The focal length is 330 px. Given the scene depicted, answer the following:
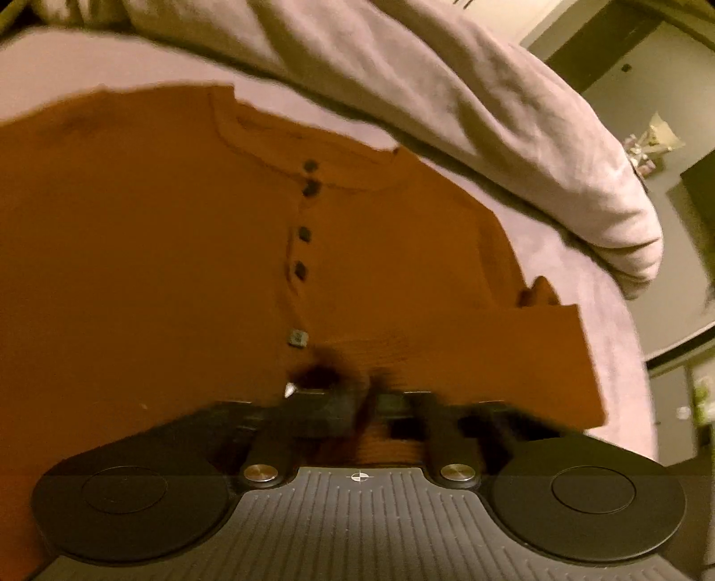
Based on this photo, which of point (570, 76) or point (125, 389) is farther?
point (570, 76)

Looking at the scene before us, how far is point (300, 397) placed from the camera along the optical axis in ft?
0.321

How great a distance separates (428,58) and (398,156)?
13.5cm

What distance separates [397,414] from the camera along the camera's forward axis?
96 millimetres

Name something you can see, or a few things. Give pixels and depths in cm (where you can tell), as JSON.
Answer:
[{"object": "sleeve cuff", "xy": [447, 353]}, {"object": "rust-brown buttoned shirt", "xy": [170, 250], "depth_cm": 15.3}, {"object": "rumpled lilac duvet", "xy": [447, 103], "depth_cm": 31.7}]

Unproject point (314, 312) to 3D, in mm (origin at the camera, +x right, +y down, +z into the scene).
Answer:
(-23, 9, 179)

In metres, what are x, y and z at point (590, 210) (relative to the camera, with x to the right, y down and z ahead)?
(0.347, -0.126, 0.399)

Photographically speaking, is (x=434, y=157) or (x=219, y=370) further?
(x=434, y=157)

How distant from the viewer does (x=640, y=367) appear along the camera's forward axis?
1.487 ft

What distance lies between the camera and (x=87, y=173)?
0.466 ft

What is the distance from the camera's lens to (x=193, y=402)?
0.417ft

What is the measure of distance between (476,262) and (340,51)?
0.816 ft

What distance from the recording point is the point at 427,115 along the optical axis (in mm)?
321

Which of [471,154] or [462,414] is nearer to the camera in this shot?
[462,414]

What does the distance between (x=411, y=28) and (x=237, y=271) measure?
34.3cm

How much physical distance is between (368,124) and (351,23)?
12.2 centimetres

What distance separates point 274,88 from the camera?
27.8cm

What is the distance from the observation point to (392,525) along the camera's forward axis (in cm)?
4.7
